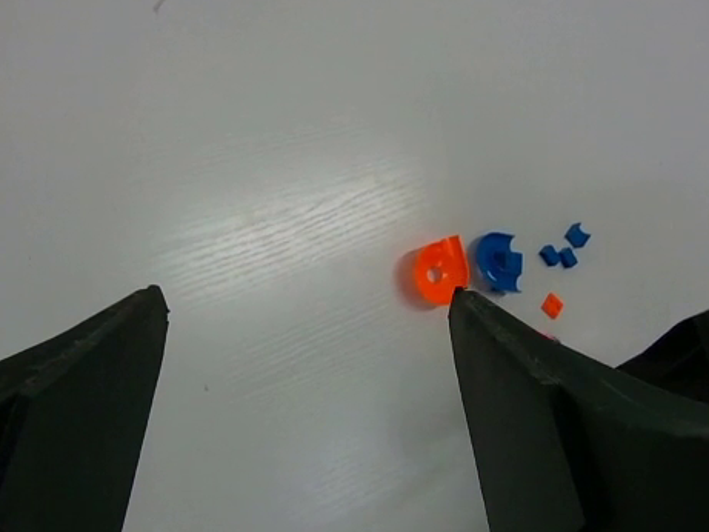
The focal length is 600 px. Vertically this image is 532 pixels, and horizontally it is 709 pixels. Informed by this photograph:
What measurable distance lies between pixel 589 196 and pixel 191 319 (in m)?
0.367

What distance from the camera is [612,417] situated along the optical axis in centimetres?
7.2

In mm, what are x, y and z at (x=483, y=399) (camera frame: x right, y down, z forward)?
(26, 26, 123)

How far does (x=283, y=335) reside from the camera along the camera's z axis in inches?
16.30

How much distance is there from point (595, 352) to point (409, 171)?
0.229 m

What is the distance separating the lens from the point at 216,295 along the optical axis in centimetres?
39.7

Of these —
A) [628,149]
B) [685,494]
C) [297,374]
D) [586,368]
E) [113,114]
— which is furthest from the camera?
[628,149]

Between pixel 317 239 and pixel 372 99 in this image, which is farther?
pixel 372 99

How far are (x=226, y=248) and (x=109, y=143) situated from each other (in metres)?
0.101

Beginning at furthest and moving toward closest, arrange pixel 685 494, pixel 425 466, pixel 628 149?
pixel 628 149, pixel 425 466, pixel 685 494

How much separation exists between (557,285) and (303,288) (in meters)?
0.229

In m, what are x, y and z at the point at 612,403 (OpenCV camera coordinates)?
(0.033, 0.017, 0.079)

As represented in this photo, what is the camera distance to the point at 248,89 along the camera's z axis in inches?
16.55

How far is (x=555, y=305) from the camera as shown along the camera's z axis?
1.691 feet

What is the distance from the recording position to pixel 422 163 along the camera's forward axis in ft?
1.558

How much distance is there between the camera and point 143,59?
0.391 m

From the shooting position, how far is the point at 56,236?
14.14 inches

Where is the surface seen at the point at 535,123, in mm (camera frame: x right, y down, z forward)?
(160, -126, 529)

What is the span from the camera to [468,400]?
136mm

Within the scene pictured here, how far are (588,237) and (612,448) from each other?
0.498m

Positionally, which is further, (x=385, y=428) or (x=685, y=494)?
(x=385, y=428)

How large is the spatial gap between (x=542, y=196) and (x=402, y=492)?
0.269 metres

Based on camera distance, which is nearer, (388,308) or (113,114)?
(113,114)
